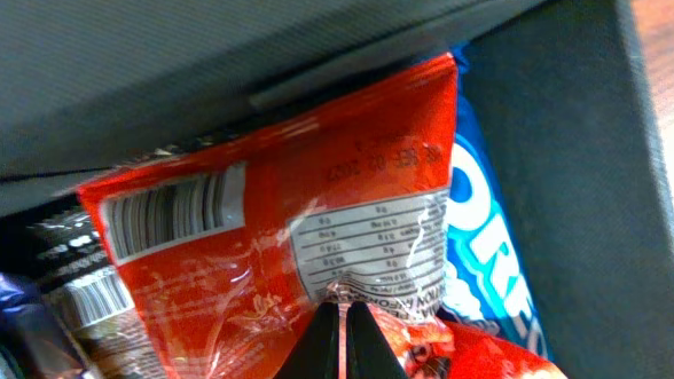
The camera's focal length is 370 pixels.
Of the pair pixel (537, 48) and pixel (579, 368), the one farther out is pixel (579, 368).
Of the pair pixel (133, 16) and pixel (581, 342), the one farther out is pixel (581, 342).
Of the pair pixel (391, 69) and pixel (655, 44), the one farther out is pixel (655, 44).
